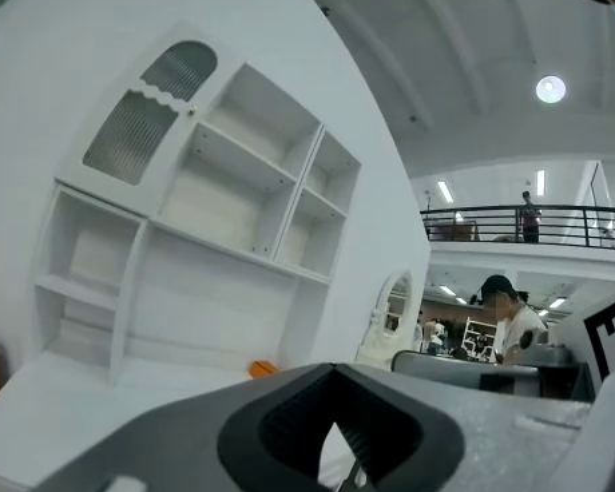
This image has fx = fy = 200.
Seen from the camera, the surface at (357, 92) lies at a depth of 4.2 feet.
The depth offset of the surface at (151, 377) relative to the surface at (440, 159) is -11.4 feet.
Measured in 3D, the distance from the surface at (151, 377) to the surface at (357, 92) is 6.4 feet.
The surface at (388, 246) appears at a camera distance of 5.0 feet.
